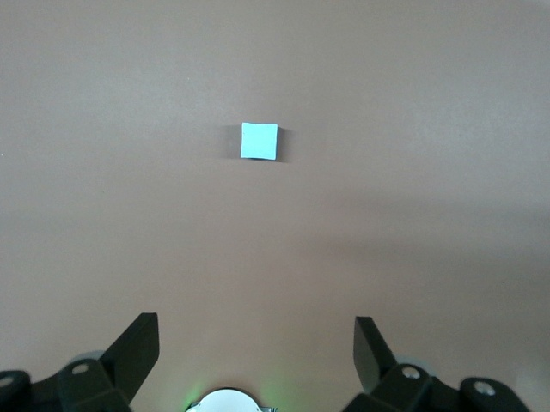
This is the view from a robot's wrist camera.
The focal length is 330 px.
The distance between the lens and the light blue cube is 56.8 centimeters.
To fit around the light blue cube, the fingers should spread 5.9 centimeters.
